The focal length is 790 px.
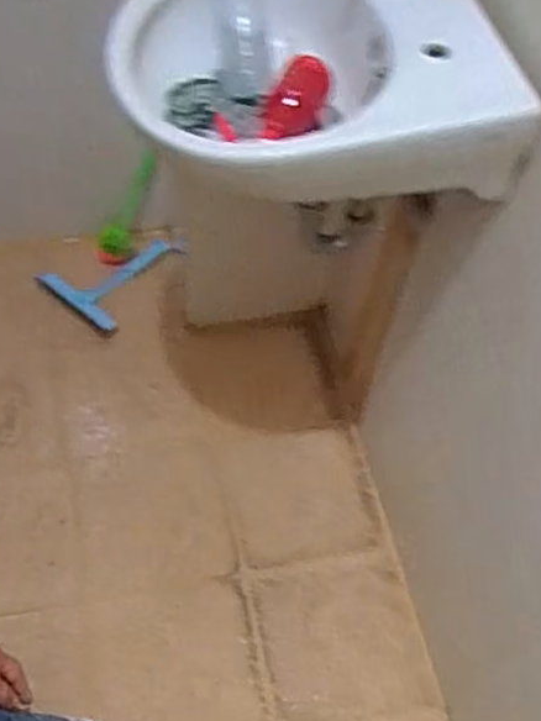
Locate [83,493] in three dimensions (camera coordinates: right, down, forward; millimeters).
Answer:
(-356, 252, 1463)

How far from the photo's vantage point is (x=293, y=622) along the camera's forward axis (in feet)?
4.501

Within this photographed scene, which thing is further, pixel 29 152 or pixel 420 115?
pixel 29 152

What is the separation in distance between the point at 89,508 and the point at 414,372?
2.115 feet

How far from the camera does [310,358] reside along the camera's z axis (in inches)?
66.78

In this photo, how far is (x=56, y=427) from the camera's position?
155.0 centimetres

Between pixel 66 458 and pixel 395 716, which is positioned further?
pixel 66 458

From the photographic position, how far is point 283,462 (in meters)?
1.555

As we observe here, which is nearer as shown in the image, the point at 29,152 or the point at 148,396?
the point at 148,396

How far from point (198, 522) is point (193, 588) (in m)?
0.125

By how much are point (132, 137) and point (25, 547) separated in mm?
872

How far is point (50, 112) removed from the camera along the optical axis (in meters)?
1.701

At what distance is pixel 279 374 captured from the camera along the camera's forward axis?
1.673 metres

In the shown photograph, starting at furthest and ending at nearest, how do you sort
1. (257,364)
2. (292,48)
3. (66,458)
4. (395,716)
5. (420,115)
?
(257,364), (66,458), (395,716), (292,48), (420,115)

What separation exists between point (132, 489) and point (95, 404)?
214 millimetres

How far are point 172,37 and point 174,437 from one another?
0.794 meters

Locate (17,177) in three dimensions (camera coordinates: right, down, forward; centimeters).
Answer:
(-59.5, -42.8, 187.3)

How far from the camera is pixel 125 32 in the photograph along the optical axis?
100.5 centimetres

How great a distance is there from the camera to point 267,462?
155.4 cm

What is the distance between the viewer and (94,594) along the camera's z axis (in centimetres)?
135.8

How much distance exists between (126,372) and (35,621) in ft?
1.795

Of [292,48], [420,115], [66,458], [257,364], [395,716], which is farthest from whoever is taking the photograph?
[257,364]

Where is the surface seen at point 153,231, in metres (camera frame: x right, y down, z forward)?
(-0.266, -0.290, 1.814)
